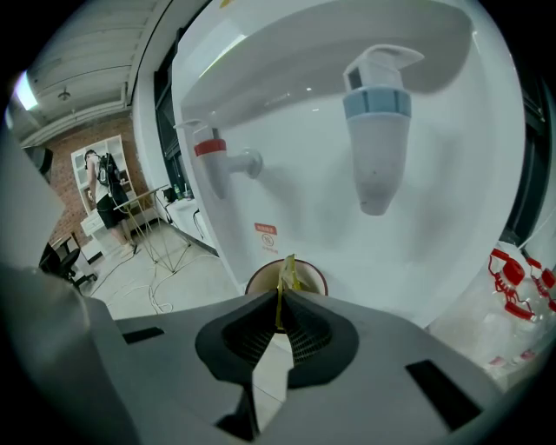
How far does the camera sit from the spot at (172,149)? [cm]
136.4cm

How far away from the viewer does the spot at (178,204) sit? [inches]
58.3in

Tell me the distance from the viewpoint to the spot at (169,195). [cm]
171.1cm

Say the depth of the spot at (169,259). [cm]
118.2cm

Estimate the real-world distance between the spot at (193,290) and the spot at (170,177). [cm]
192.9cm

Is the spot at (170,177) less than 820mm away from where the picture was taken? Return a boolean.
false

